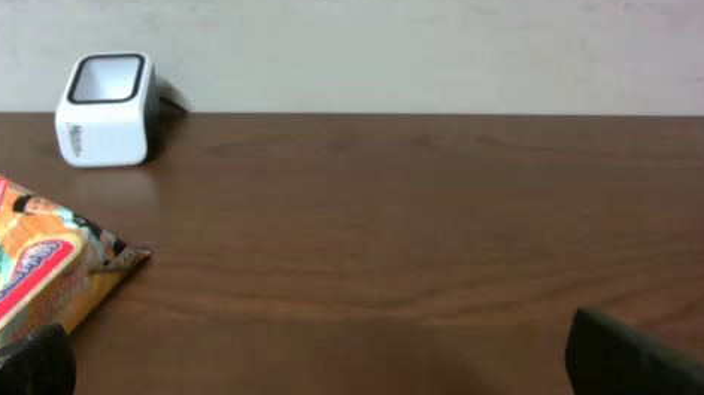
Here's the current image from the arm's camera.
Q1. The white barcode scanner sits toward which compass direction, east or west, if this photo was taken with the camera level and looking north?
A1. west

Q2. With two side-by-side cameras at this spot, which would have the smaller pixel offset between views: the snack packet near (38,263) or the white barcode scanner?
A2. the white barcode scanner

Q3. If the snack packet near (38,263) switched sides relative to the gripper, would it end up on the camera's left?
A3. no

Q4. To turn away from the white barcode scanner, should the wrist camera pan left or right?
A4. right

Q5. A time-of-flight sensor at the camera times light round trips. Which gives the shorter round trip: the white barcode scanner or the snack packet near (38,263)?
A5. the snack packet

